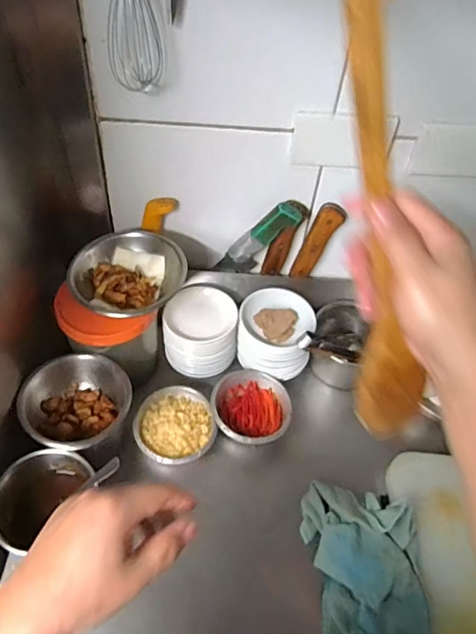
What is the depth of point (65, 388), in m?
0.59
